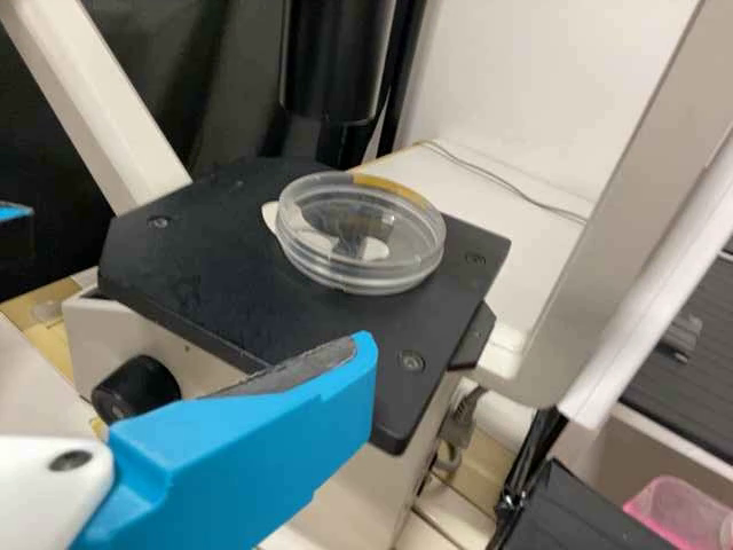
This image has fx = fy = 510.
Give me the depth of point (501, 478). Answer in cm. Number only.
39.3

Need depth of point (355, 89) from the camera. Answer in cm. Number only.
22.7

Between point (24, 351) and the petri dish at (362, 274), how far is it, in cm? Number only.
34.2

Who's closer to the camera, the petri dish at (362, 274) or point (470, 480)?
petri dish at (362, 274)

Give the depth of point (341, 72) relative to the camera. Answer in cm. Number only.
22.1

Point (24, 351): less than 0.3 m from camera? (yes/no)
no

